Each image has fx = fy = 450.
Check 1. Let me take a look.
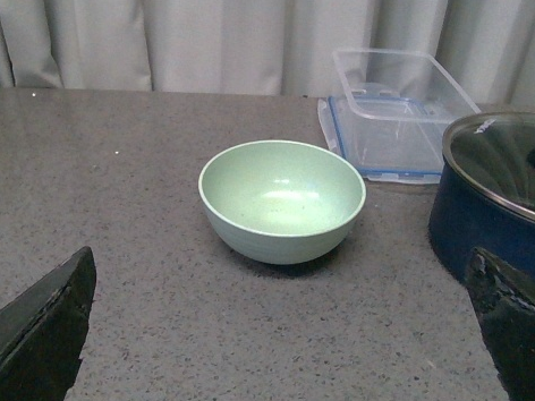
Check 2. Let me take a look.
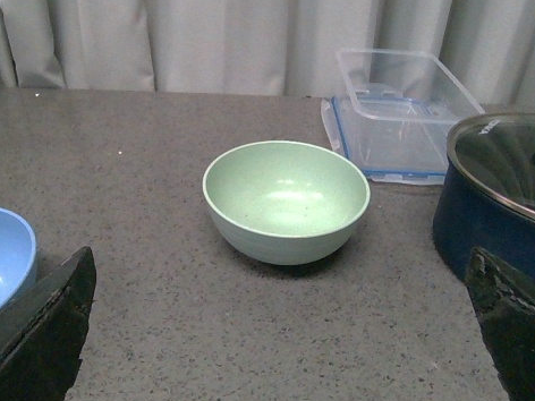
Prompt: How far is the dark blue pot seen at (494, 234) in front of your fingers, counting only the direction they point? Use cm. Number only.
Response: 17

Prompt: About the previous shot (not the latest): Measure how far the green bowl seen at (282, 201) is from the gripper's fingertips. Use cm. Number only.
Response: 33

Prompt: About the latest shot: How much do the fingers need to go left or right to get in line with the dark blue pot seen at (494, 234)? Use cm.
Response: 17 right

